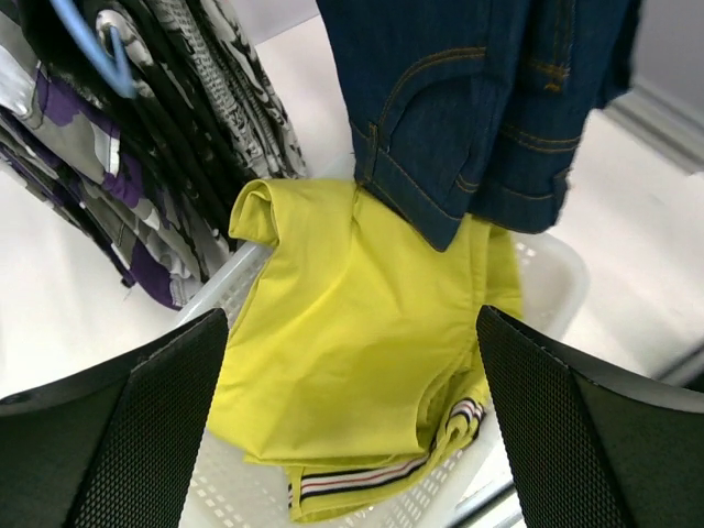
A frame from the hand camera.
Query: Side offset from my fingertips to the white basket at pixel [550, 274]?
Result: Right 169 mm.
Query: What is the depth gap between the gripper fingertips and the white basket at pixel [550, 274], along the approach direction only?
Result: 146 mm.
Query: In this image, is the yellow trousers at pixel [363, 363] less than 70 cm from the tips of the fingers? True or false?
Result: True.
